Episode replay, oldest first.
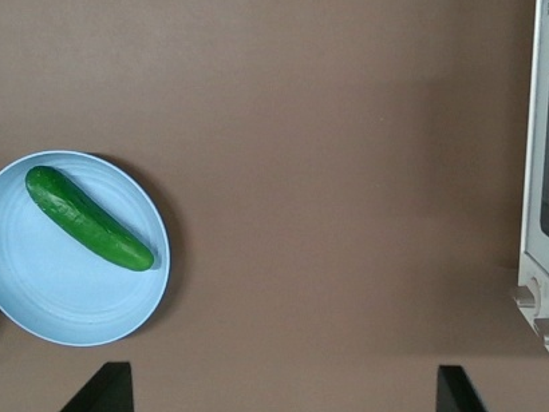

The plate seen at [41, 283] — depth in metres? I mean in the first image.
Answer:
0.621 metres.
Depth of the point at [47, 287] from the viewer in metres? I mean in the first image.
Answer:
0.621 metres.
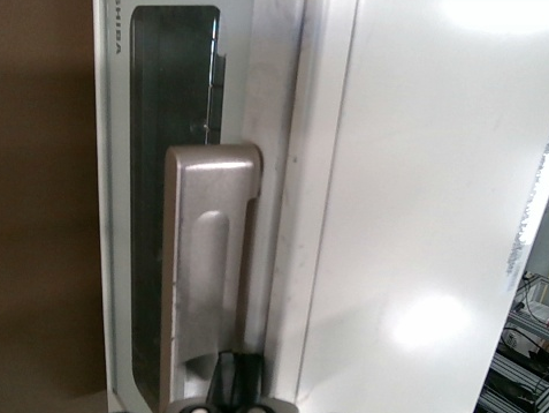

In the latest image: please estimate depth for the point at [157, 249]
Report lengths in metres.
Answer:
0.223 metres.
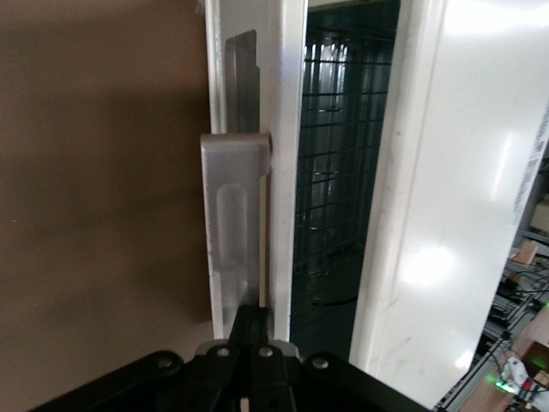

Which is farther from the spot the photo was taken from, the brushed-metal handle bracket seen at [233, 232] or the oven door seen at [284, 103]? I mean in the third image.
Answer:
The brushed-metal handle bracket.
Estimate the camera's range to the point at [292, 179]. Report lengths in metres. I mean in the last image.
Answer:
0.132 metres.
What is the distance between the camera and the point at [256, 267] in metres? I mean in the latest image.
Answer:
0.149 metres.
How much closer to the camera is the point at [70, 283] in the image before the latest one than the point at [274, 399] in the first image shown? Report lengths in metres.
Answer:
0.315 metres.
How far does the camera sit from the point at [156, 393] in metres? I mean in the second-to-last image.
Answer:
0.248 metres.
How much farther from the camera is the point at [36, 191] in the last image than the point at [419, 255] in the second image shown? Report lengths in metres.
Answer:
0.055 metres.
